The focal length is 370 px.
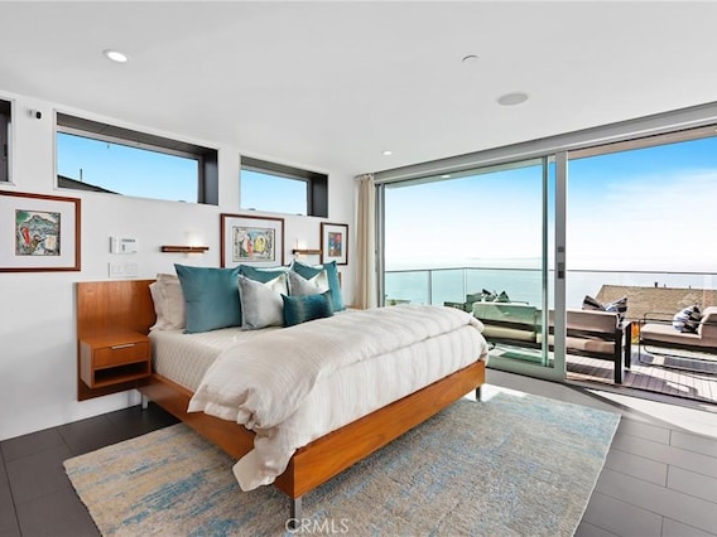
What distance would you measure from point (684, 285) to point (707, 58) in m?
4.43

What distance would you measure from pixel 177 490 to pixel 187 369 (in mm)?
797

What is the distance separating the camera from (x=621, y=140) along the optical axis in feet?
11.6

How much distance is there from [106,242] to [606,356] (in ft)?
16.7

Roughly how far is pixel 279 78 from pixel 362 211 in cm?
301

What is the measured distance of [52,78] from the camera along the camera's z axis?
8.18 feet

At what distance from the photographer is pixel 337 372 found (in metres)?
1.93

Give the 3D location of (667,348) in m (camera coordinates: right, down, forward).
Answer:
(4.03, 1.05, 4.77)

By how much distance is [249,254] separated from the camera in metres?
4.20

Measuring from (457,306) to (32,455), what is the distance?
428cm

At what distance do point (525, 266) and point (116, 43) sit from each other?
4.11 metres

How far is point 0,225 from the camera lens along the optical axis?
8.62ft

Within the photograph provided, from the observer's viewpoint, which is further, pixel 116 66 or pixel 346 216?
pixel 346 216

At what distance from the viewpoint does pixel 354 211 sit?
18.3 feet

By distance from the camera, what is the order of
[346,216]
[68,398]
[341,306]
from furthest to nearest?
[346,216]
[341,306]
[68,398]

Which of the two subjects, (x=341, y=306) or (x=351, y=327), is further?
(x=341, y=306)

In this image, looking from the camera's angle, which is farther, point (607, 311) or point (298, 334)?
point (607, 311)

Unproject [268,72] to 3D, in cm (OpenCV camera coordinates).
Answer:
(-60, -131, 244)

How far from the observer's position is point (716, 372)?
412cm

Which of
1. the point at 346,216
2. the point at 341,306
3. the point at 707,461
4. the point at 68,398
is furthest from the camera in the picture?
the point at 346,216

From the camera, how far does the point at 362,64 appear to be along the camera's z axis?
2.35 metres

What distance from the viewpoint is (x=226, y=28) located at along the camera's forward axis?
1.97 meters

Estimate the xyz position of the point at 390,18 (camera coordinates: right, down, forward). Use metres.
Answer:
(0.17, -1.29, 1.89)
